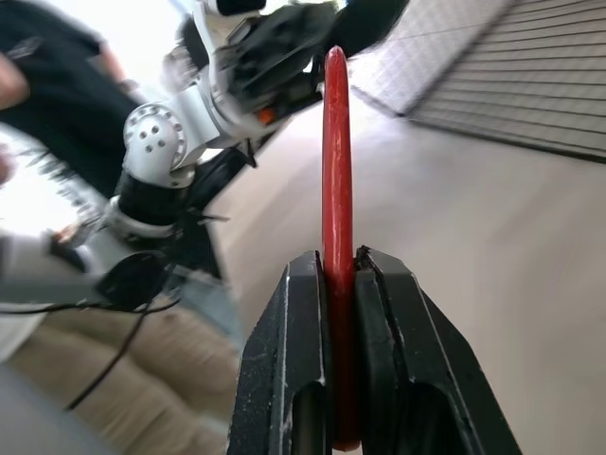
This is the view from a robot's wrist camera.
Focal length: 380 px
pixel (270, 229) vs pixel (506, 426) depth delta: 0.380 metres
farther one between pixel (541, 123) and pixel (347, 441): pixel (541, 123)
farther from viewpoint pixel (395, 366) vs pixel (496, 51): pixel (496, 51)
pixel (206, 102) distance from viewpoint: 0.268 metres
pixel (496, 51) to pixel (206, 102) dist: 0.256 metres
